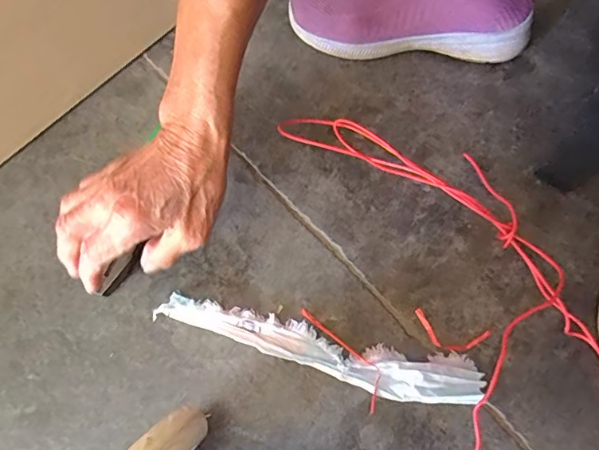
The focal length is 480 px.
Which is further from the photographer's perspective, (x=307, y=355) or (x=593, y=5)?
(x=593, y=5)

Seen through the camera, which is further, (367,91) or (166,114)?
(367,91)

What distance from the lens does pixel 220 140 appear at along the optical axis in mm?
320

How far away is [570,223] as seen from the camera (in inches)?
17.77

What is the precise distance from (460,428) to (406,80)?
0.332 m

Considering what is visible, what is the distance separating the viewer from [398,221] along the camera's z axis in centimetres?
45.3

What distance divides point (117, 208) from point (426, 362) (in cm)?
27.2

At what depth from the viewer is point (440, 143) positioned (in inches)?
18.78

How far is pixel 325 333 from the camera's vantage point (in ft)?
1.369

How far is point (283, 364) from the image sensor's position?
41.4cm

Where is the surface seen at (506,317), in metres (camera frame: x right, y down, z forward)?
(0.183, 0.081, 0.425)

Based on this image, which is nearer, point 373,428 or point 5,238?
point 373,428

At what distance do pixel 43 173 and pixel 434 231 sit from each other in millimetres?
377

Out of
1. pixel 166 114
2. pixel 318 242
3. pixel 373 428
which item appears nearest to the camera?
pixel 166 114

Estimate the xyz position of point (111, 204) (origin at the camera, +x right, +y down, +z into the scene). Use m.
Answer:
(-0.120, -0.013, 0.306)

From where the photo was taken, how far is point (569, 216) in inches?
17.83

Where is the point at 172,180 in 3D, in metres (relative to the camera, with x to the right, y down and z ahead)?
(-0.082, -0.028, 0.310)

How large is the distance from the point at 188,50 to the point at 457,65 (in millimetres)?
305

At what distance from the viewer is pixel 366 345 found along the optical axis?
0.419m

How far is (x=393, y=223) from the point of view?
1.484ft

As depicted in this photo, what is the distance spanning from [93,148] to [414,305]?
34.0 cm

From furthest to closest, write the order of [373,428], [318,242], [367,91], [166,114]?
[367,91] → [318,242] → [373,428] → [166,114]

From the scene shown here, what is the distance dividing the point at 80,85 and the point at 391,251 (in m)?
0.339
